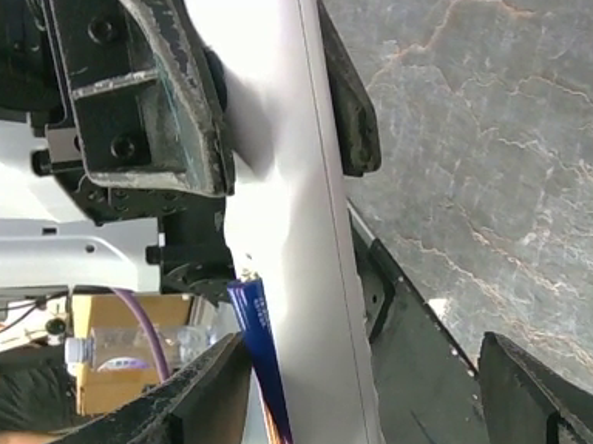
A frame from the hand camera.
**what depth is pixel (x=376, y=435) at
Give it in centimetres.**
12.1 cm

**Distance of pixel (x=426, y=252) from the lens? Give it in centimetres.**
39.1 cm

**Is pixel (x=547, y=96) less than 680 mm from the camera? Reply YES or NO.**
YES

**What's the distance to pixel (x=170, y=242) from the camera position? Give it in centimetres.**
41.9 cm

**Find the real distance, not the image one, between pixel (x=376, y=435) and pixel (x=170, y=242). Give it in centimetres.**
31.6 cm

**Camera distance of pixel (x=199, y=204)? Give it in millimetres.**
434 mm

